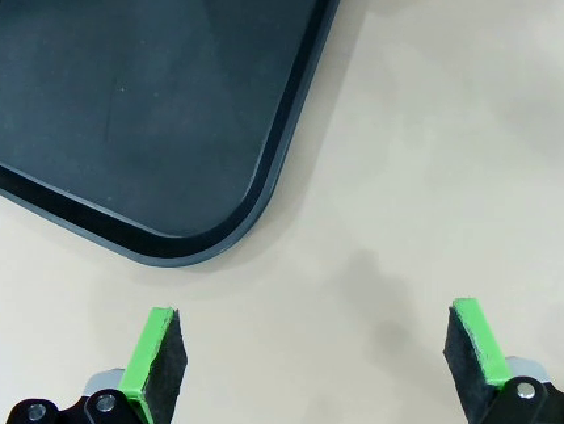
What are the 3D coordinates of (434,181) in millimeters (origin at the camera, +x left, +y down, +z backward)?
(-74, -14, -220)

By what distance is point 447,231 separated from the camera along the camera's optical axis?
0.717ft

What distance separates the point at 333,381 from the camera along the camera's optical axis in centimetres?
22.8

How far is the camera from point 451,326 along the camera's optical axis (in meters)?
0.134

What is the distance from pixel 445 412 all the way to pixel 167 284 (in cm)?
15.9

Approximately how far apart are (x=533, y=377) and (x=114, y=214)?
8.65 inches

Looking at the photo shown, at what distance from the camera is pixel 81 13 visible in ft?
0.871

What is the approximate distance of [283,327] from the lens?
234 millimetres

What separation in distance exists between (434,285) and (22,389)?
0.267m

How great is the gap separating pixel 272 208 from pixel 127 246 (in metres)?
0.077

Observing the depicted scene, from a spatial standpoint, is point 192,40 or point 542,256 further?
point 192,40

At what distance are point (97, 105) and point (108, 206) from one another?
2.35 inches

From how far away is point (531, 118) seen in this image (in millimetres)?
210

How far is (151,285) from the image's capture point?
25.1 cm

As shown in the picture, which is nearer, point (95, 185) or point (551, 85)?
point (551, 85)

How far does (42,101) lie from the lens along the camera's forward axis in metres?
0.269

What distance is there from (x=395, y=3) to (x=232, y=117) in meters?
0.105

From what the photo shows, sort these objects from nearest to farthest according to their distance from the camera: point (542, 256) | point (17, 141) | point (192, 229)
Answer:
1. point (542, 256)
2. point (192, 229)
3. point (17, 141)

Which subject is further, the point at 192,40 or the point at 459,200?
the point at 192,40

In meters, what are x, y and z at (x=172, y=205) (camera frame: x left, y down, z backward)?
(0.058, -0.003, -0.245)

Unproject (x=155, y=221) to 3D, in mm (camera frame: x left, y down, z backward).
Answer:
(68, 5, -247)

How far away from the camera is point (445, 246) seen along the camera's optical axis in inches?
8.60

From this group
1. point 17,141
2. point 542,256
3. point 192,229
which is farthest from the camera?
point 17,141
